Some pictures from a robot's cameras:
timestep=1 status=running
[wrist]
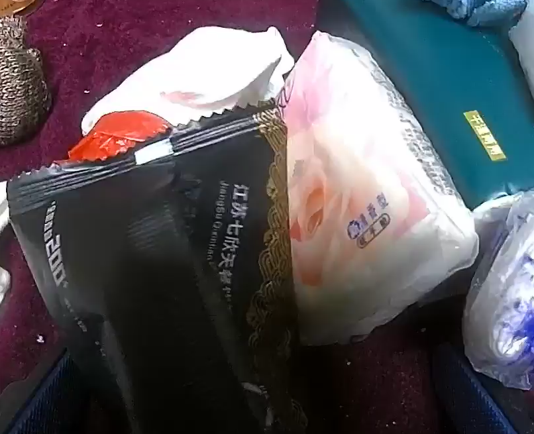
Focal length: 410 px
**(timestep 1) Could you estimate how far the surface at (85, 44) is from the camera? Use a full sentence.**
The surface at (85, 44) lies at roughly 21.3cm from the camera.

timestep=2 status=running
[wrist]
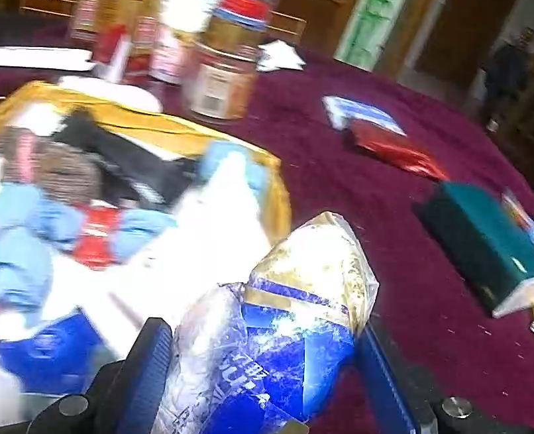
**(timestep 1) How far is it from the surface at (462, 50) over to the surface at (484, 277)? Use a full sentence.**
The vector from the surface at (462, 50) to the surface at (484, 277) has a length of 7.7cm.

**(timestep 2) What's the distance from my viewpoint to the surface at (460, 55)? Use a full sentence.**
The surface at (460, 55) has a depth from the camera of 439.1cm.

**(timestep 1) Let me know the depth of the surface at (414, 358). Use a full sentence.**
The range from the camera to the surface at (414, 358) is 11.0cm.

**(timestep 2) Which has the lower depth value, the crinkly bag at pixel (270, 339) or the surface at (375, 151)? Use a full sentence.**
Looking at the crinkly bag at pixel (270, 339) and the surface at (375, 151), the camera sits closer to the crinkly bag at pixel (270, 339).

